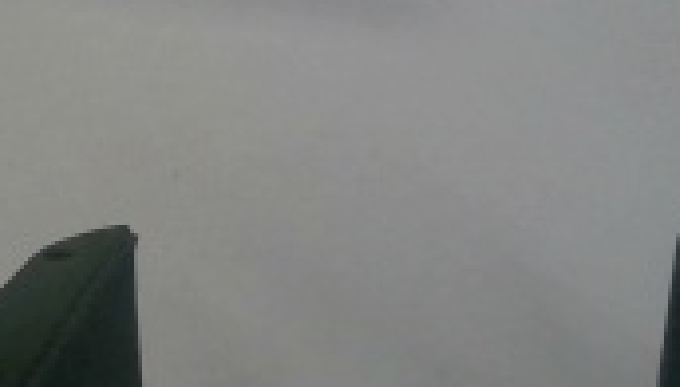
1. What's the depth to pixel (377, 195)?
approx. 0.176 metres
2. Please report the distance between the lens and pixel (278, 349).
approx. 0.154 metres
3. Work out which of pixel (53, 270) and pixel (468, 1) is closer to the camera.
pixel (53, 270)
